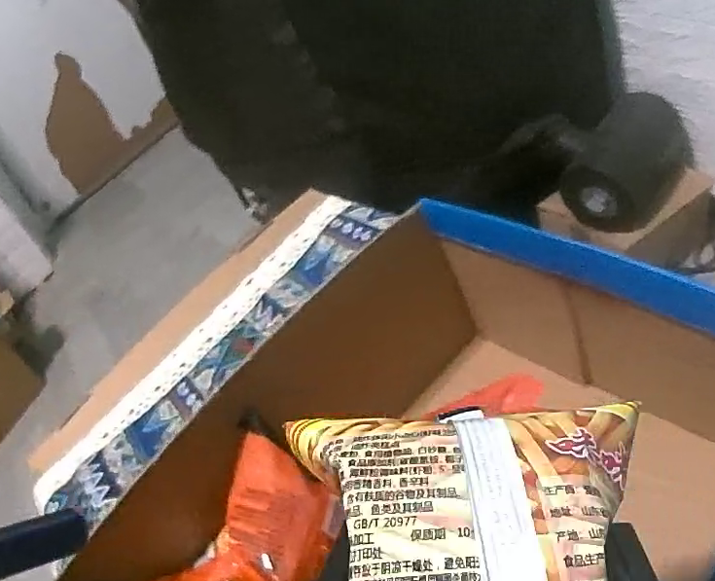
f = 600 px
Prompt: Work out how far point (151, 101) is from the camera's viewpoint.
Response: 237.9 cm.

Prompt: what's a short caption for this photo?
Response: snack packets and a cardboard box

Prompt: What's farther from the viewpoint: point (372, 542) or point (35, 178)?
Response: Point (35, 178).

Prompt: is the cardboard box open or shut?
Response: open

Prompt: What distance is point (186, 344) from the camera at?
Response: 52.6 cm.

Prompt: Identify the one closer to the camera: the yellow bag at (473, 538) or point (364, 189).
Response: The yellow bag at (473, 538).

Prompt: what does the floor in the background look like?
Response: it's a plain grey floor.

